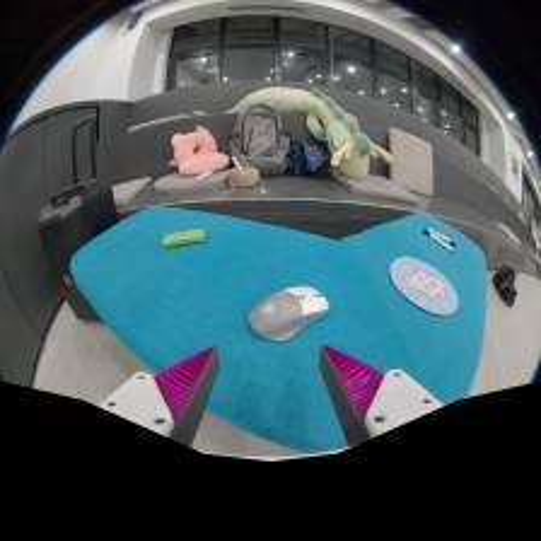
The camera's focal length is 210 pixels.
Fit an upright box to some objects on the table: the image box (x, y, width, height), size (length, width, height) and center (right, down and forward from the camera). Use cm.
1. gray computer mouse: [249, 287, 79, 54], [11.6, 5.7, 3.7], [3.0, 6.2, 30.6] cm

